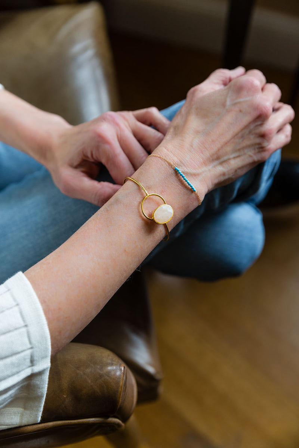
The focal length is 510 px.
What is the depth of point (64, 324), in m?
0.394
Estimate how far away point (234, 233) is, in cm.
57.8
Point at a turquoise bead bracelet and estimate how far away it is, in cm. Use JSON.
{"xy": [180, 174], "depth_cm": 44.5}
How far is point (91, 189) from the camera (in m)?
0.472
